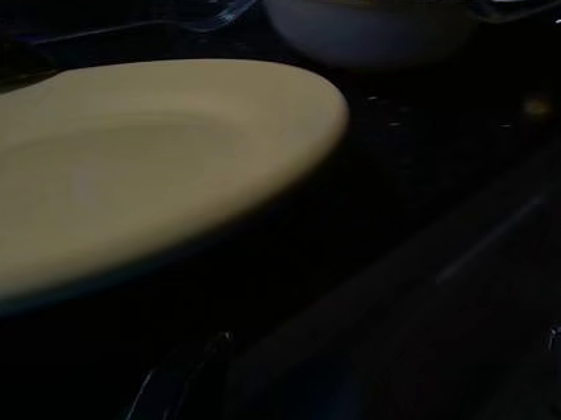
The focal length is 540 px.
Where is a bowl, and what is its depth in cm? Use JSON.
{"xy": [349, 30], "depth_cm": 27.1}
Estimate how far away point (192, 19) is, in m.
0.375
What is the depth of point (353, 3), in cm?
25.6
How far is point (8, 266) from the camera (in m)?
0.097
